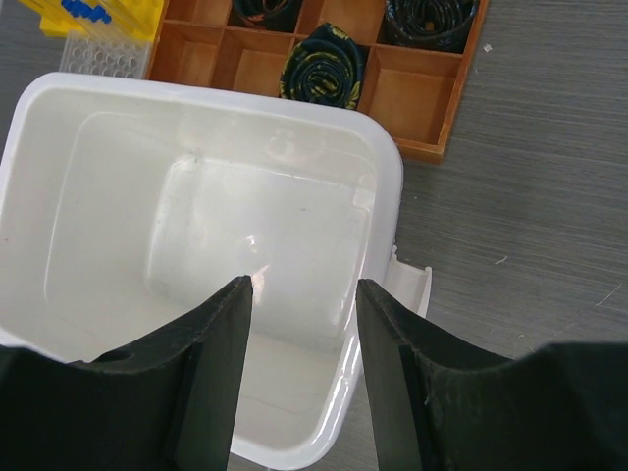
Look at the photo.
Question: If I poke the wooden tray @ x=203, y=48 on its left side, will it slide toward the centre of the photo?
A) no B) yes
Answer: B) yes

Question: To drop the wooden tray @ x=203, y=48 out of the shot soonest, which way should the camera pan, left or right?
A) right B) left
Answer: A) right

